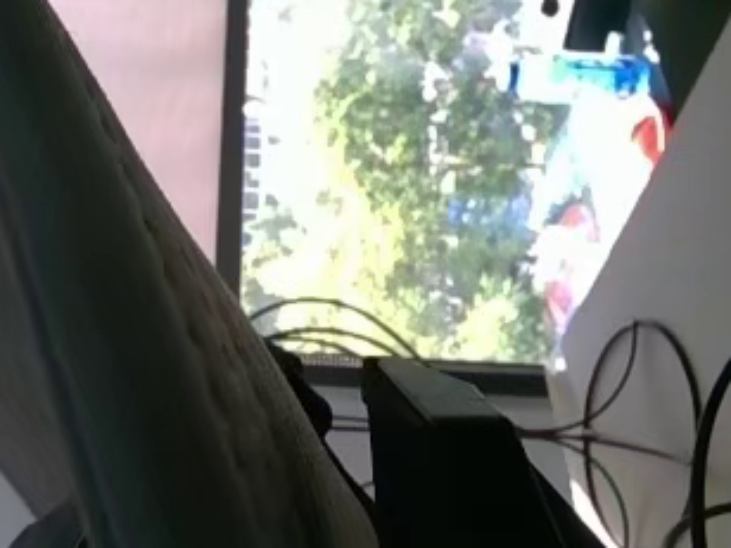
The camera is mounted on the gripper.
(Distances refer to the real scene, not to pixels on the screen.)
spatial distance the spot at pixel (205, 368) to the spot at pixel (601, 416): 750 millimetres
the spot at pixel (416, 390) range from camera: 89 millimetres
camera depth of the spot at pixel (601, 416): 780 millimetres
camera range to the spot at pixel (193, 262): 74 millimetres
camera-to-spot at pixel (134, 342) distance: 62 millimetres
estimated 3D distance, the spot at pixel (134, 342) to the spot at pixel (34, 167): 15 millimetres
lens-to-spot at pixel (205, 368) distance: 64 millimetres
